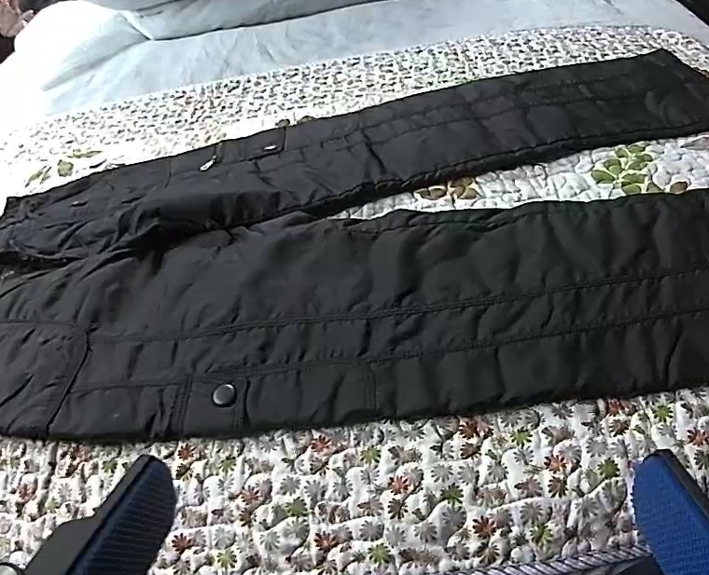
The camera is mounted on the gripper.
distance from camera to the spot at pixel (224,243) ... 0.55m
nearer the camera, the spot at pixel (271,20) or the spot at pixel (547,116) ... The spot at pixel (547,116)
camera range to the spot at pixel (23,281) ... 0.54m
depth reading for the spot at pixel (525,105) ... 0.62m
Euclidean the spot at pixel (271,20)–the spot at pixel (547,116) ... 0.72m
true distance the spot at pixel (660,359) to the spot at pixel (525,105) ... 0.38m
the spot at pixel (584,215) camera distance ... 0.47m
